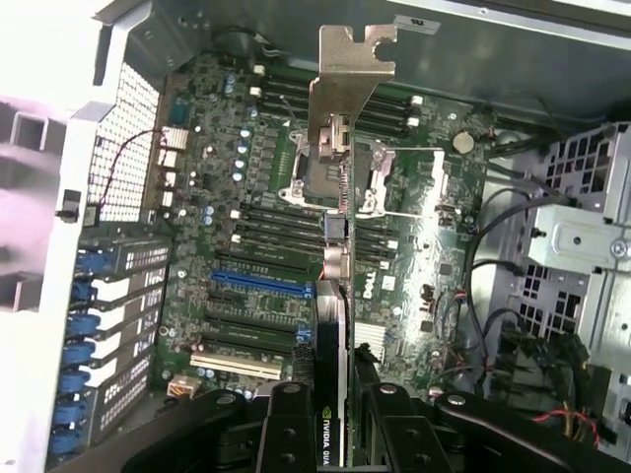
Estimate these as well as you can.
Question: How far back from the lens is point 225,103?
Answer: I'd estimate 36.6 cm.

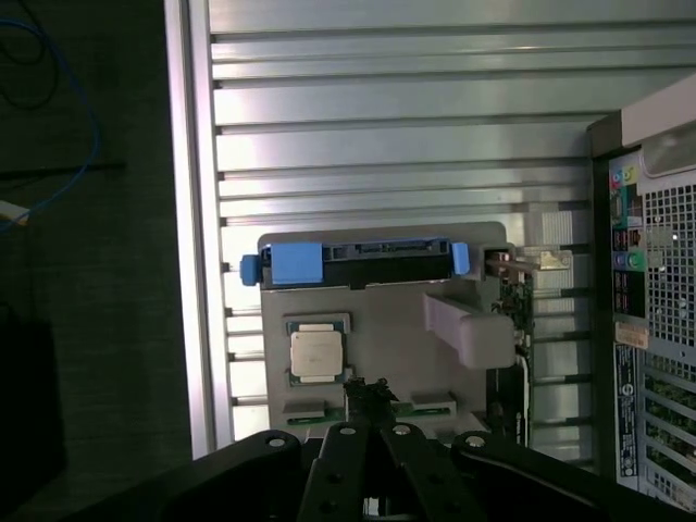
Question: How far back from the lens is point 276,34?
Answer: I'd estimate 37.4 cm.

